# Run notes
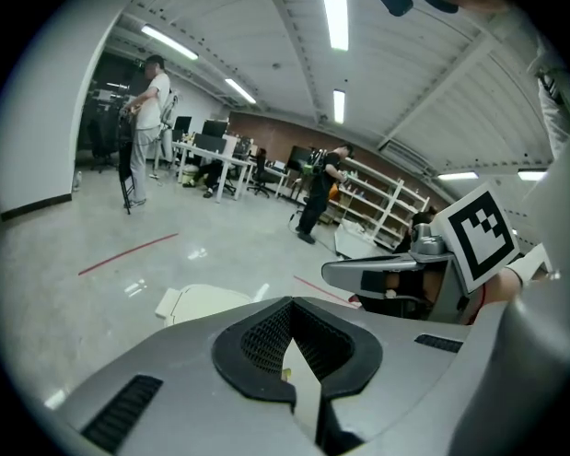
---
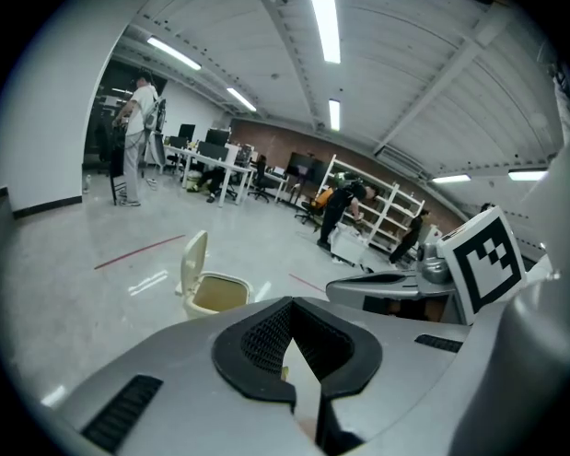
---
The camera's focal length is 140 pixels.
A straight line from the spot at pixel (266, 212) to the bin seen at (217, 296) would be 2.5 m long.
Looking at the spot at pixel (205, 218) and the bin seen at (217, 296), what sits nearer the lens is the bin seen at (217, 296).
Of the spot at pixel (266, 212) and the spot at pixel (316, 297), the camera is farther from the spot at pixel (266, 212).
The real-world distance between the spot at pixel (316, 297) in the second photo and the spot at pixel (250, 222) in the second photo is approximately 1.5 m.
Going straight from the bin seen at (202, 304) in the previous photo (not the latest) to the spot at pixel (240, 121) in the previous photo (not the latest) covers 5.9 m.
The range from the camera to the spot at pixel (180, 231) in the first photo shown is 1.2 m.
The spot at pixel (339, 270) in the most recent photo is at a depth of 1.8 m.
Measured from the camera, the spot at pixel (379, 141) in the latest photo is 2.7 m away.
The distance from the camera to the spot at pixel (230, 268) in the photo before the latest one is 1.0 m.
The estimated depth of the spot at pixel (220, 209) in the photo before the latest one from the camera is 1.9 m.
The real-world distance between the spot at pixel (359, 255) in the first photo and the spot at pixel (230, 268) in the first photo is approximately 1.7 m.
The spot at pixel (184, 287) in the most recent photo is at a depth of 0.4 m.
